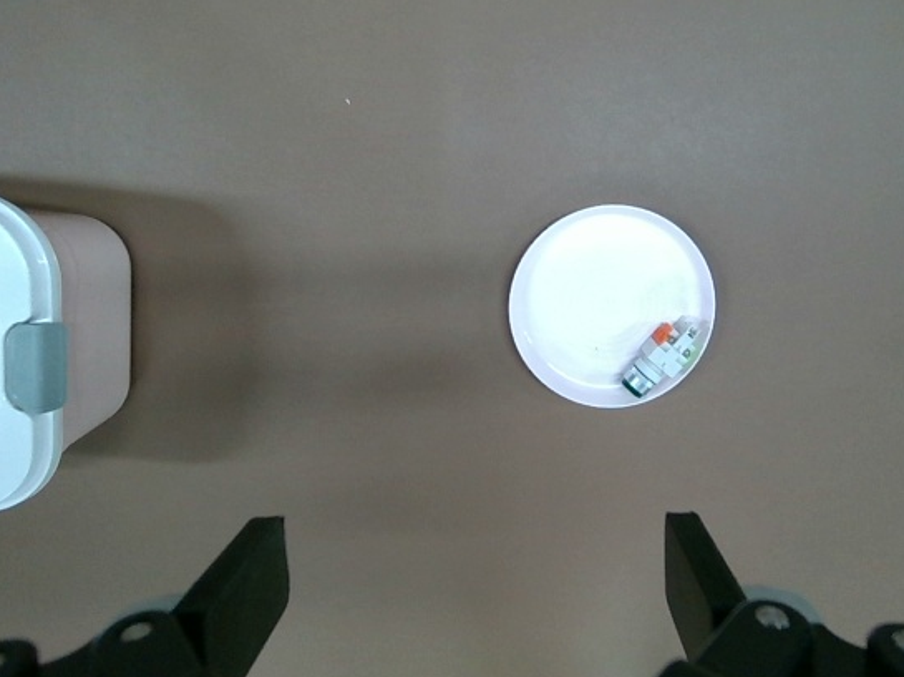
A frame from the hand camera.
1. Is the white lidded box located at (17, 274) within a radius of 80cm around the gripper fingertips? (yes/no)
yes
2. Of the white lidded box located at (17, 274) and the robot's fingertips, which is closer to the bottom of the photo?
The robot's fingertips are closer to the bottom edge than the white lidded box located at (17, 274).
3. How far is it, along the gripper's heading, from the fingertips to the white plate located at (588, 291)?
About 42.8cm along the axis.
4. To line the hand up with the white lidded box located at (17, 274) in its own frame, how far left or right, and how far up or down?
Go 33.3cm to the left and 4.0cm up.
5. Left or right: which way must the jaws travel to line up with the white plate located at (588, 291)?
Confirmed: right.
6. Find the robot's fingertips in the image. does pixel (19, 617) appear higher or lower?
In the image, pixel (19, 617) appears lower than the robot's fingertips.
